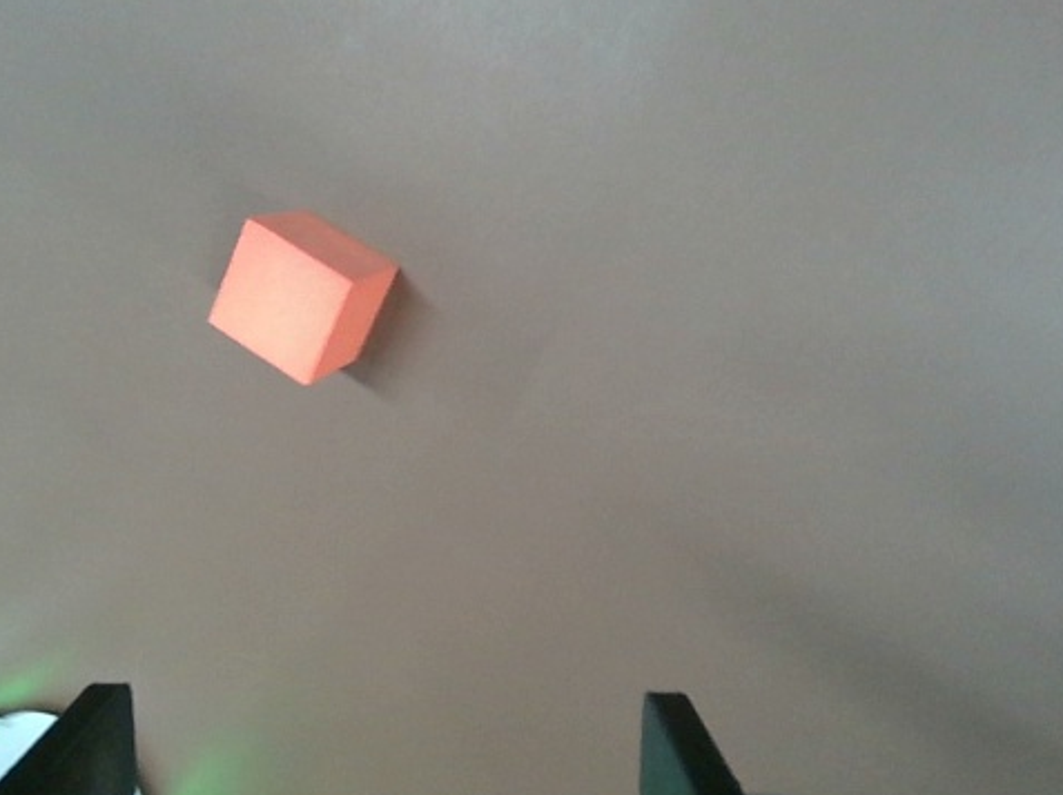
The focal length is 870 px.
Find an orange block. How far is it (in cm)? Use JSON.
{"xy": [306, 288], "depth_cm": 41.2}
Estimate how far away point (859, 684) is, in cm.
44.3
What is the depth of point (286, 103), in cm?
45.1
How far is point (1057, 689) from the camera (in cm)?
41.2
